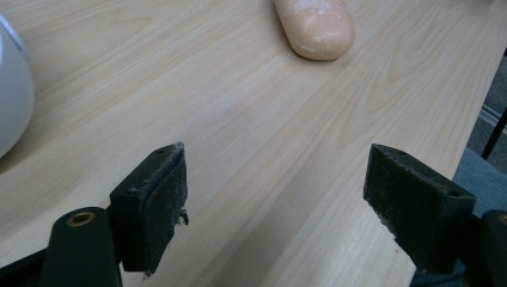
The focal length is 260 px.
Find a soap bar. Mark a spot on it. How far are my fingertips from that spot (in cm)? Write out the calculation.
Where the fingertips would meet: pixel (277, 158), depth ≈ 11.2 cm
Soap bar: pixel (316, 20), depth ≈ 18.2 cm
Forward = object depth − fingertip depth = 18.2 − 11.2 = 7.0 cm
Right of the fingertips ≈ 3.5 cm
Down from the fingertips ≈ -9.3 cm
Straight-line distance = √(forward² + right² + down²) = √(7.0² + 3.5² + (-9.3)²) = 12.2 cm
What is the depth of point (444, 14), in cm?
28.1
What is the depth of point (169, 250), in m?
0.123
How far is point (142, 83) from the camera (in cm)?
16.5
